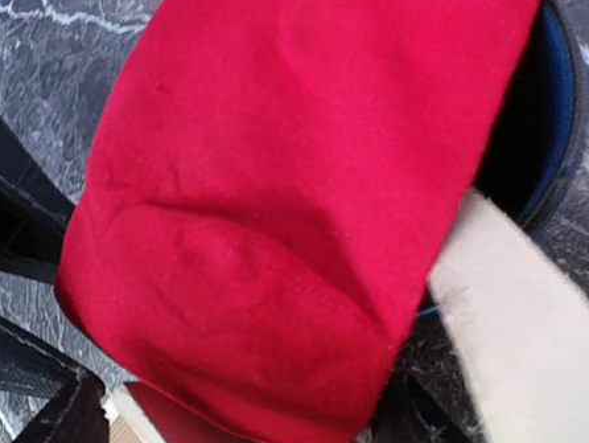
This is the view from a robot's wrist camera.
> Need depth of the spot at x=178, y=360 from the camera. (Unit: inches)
3 in
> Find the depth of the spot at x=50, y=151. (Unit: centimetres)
24 cm
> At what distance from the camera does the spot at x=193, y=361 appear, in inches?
3 in
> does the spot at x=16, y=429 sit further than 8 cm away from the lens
Yes
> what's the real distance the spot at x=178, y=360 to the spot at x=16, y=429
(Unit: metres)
0.19 m
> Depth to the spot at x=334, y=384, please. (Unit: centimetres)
7 cm
